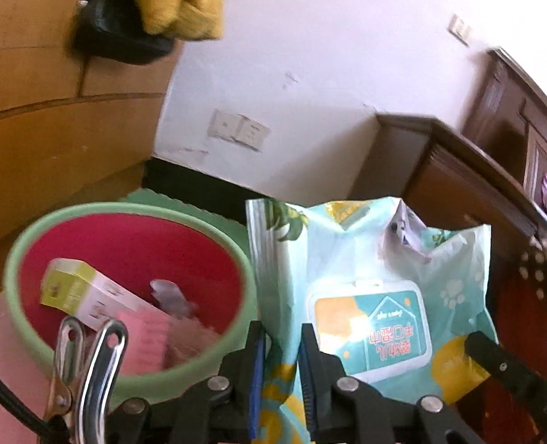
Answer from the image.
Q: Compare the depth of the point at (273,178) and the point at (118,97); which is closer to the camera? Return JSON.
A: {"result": "point at (118,97)"}
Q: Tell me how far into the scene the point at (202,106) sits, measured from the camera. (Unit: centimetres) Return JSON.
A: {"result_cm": 80.5}
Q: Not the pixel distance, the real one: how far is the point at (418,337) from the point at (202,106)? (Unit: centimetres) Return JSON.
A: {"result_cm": 85.3}
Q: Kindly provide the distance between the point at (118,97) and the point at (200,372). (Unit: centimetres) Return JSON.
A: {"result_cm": 63.9}
